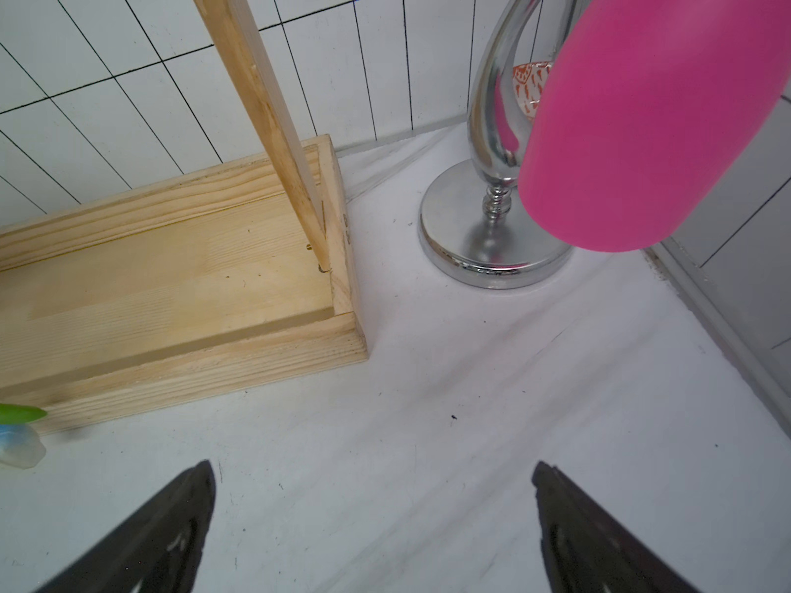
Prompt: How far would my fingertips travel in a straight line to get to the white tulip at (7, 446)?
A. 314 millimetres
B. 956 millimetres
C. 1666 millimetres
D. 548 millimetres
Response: A

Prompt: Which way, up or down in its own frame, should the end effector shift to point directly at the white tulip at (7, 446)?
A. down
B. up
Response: A

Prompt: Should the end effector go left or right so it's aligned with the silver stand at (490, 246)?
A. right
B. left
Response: A

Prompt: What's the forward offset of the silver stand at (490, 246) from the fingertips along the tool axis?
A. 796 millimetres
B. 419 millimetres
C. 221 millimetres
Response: C

